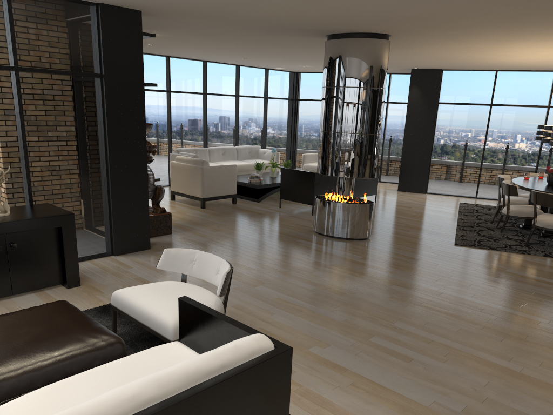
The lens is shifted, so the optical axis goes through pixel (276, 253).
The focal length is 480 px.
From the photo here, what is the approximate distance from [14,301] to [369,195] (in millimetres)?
6883

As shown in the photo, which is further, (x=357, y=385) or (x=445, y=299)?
(x=445, y=299)

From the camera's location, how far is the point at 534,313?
14.9 feet

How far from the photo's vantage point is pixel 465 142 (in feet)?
35.0

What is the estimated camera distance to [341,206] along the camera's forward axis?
674 cm

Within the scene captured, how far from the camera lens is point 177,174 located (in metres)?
8.84

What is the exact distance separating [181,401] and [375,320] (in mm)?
2814

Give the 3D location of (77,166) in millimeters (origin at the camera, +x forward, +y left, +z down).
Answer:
(5229, 2183, -954)

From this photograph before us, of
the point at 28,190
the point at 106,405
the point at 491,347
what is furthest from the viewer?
the point at 28,190

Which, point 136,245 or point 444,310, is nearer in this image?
point 444,310

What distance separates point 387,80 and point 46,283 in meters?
10.1

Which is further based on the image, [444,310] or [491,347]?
[444,310]

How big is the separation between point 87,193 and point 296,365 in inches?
131

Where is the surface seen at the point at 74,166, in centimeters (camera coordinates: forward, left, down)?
(521, 221, -94)

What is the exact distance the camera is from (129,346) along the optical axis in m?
3.57

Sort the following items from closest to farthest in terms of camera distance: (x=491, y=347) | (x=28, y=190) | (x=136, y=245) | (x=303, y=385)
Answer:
(x=303, y=385) → (x=491, y=347) → (x=28, y=190) → (x=136, y=245)

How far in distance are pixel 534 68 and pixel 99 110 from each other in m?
8.45

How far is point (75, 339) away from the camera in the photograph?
8.87 feet

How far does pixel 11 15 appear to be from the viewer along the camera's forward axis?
4419 millimetres

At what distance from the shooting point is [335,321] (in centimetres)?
418

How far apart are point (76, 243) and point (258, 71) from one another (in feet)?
28.6

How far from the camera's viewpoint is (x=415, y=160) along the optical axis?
435 inches

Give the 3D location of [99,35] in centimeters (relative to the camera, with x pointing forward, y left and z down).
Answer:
(503, 187, -229)
